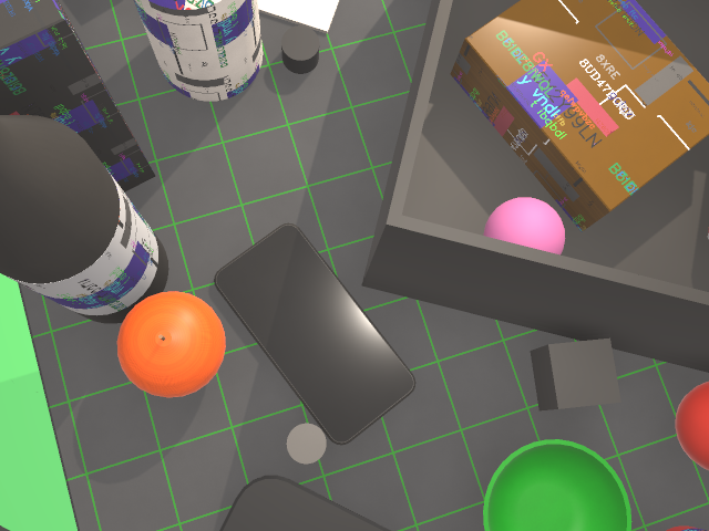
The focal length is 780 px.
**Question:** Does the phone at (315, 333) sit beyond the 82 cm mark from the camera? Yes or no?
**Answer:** no

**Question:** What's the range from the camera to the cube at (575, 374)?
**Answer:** 51.1 cm

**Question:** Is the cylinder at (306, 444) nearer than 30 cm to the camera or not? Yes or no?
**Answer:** no

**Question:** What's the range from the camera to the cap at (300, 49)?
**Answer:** 56.8 cm

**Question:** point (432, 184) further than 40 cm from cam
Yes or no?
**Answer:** yes

